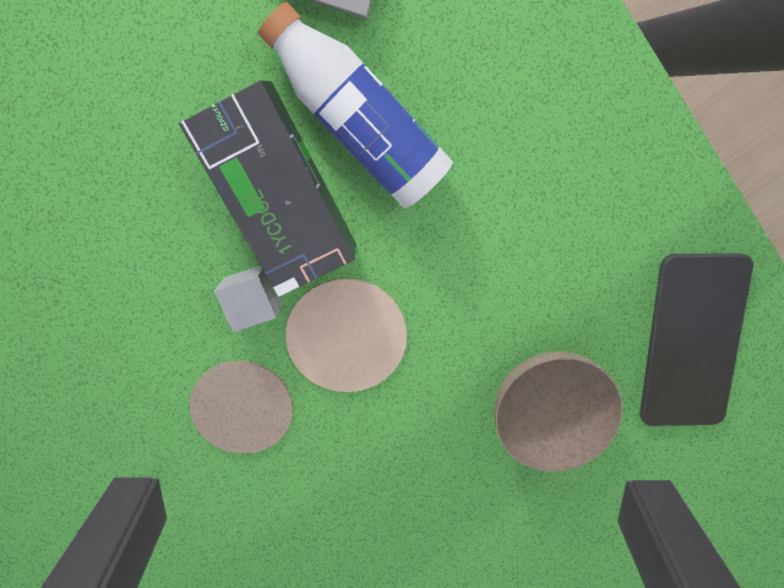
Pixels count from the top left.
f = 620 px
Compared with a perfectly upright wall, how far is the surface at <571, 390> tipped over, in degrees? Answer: About 90 deg.
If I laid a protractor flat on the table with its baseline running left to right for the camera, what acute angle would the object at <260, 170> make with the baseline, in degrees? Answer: About 64 deg.
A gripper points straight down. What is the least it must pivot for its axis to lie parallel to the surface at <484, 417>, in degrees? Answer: About 90 deg.
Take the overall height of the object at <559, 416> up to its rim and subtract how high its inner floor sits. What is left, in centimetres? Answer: About 3.9 centimeters.
